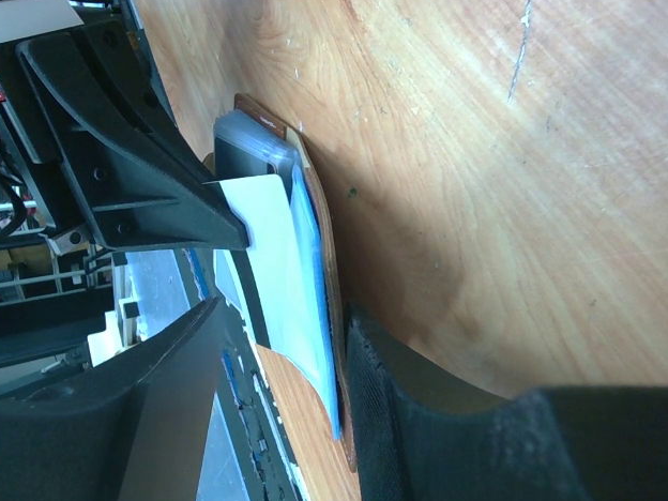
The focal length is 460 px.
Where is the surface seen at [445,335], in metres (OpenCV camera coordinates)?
(0.032, 0.025, 0.137)

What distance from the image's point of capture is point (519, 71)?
0.103m

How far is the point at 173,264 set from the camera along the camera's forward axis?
0.452m

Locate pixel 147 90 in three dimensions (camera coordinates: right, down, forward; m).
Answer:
(-0.089, -0.076, 0.212)

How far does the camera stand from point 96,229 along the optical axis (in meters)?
0.218

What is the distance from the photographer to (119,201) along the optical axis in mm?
214

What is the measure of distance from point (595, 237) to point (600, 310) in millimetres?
15

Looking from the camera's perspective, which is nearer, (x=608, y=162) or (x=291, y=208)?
(x=608, y=162)

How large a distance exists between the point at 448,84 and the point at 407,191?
3.3 cm

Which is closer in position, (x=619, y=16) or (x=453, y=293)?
(x=619, y=16)

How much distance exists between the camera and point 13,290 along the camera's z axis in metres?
4.675

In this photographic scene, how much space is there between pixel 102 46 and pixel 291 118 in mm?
94

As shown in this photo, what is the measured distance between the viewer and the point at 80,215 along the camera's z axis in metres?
0.221

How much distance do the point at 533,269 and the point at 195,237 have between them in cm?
15.3

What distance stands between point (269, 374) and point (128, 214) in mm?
122

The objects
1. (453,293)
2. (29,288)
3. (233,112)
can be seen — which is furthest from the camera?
(29,288)

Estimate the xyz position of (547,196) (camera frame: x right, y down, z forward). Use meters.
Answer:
(0.046, -0.012, 0.102)

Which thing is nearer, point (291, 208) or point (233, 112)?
point (291, 208)

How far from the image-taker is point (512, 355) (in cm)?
11.7

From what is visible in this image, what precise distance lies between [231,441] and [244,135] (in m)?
0.266

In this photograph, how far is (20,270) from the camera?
4670mm

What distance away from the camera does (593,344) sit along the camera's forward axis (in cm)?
9.9

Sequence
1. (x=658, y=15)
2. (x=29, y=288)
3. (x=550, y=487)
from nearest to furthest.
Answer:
1. (x=550, y=487)
2. (x=658, y=15)
3. (x=29, y=288)
